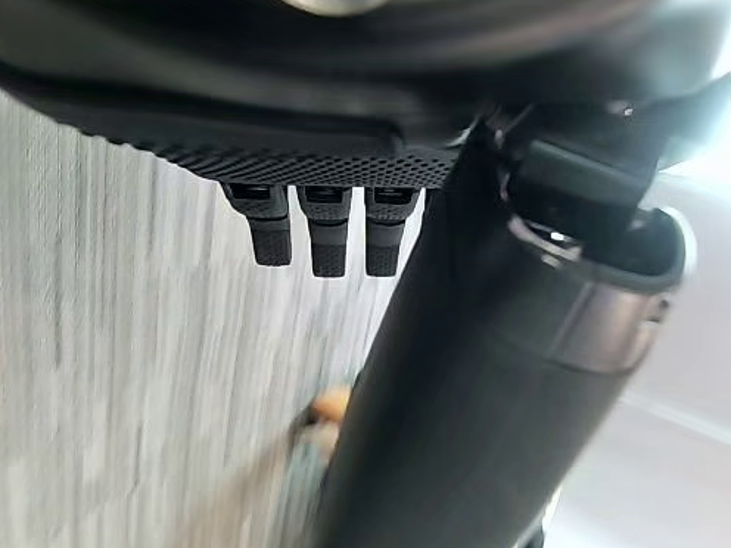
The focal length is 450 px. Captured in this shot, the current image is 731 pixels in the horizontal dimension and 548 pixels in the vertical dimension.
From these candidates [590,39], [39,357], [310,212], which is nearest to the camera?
[590,39]

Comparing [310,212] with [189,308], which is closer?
[310,212]

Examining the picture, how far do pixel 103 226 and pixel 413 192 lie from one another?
686 mm

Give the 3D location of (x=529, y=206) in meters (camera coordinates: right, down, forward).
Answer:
(0.023, -0.009, 0.061)

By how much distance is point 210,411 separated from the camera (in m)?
1.006

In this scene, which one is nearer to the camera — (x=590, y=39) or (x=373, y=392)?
(x=590, y=39)

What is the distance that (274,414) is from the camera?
3.980 ft

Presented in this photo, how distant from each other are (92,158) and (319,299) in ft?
2.207

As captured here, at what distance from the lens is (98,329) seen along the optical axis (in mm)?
730

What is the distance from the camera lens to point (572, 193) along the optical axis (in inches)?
2.36

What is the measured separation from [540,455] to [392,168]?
6.5cm

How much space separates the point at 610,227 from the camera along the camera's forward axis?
0.061m

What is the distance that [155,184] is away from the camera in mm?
731

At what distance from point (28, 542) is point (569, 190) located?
3.326ft

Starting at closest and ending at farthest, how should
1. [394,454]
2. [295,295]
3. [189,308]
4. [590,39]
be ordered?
[590,39] → [394,454] → [189,308] → [295,295]

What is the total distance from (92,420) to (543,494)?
892 millimetres

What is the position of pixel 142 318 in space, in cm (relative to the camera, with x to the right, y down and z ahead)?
(-39.2, 7.9, 79.3)

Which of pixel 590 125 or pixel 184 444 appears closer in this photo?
pixel 590 125

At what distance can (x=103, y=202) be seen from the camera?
672 mm

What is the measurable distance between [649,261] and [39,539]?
1.023 m

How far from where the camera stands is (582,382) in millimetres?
57

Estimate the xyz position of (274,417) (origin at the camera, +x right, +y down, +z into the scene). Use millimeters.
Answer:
(-246, 389, 1218)

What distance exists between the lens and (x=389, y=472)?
6.6cm
